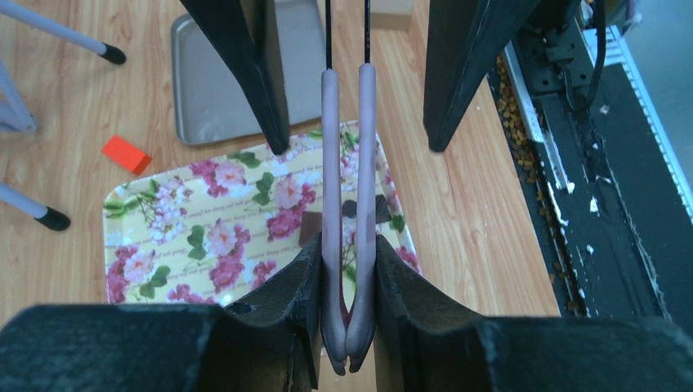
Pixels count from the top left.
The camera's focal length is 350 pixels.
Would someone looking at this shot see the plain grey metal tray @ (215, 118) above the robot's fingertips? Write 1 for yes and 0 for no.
1.

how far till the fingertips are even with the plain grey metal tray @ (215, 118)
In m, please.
0.242 metres or so.

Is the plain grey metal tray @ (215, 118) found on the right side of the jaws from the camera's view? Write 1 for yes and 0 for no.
0

